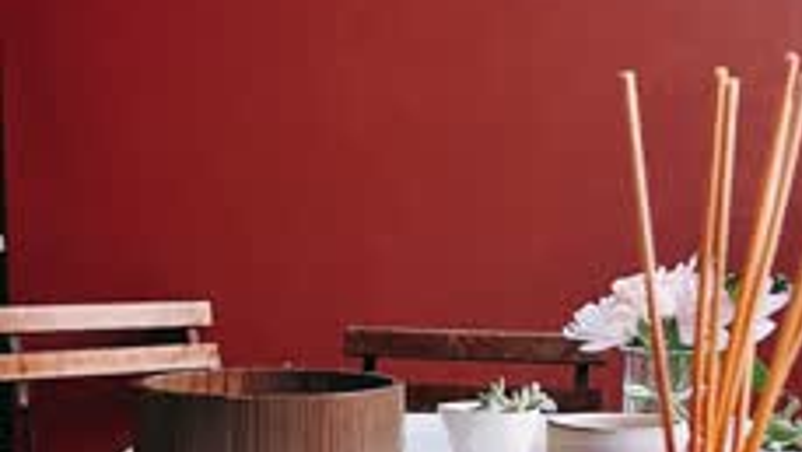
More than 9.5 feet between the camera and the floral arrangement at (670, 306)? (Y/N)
N
